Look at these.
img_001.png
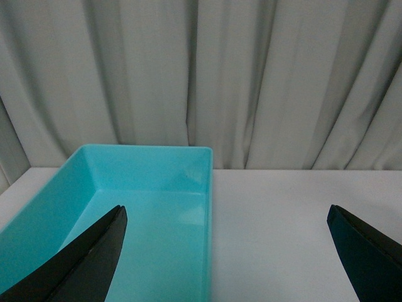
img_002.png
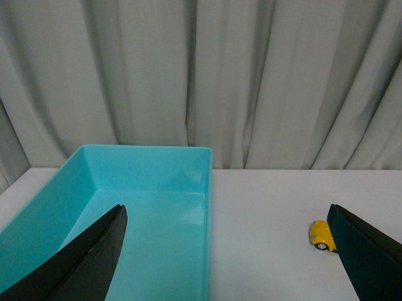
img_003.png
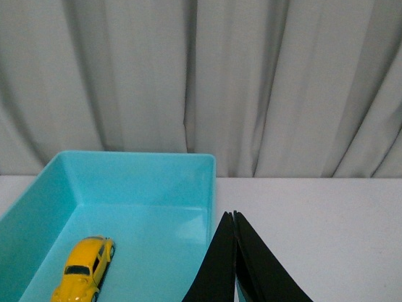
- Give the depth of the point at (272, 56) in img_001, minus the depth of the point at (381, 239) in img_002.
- 34.3 centimetres
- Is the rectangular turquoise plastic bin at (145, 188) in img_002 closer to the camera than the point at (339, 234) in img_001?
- no
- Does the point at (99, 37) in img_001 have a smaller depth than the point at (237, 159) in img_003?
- yes
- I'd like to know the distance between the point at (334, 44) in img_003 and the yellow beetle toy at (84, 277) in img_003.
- 44.2 centimetres
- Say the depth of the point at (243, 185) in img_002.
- 52.3 centimetres
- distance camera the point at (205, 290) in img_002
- 22.6 centimetres
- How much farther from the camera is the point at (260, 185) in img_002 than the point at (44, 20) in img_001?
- 11.7 centimetres
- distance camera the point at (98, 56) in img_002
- 43.1 centimetres
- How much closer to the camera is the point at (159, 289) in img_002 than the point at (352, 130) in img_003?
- 17.3 centimetres
